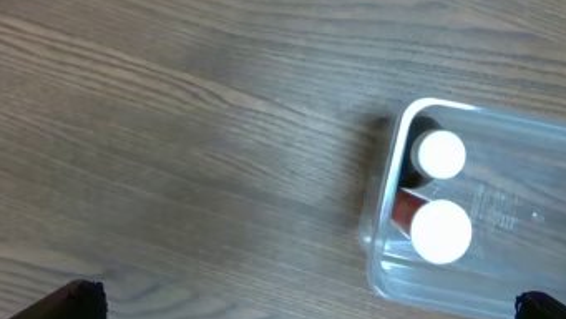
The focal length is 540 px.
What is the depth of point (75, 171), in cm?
41.1
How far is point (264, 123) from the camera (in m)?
0.428
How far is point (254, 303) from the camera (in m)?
0.424
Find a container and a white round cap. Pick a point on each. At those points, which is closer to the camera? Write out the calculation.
Container: pixel (550, 183), depth ~ 45.3 cm
White round cap: pixel (440, 228), depth ~ 29.7 cm
Compare the depths: 29.7 < 45.3
Closer: white round cap
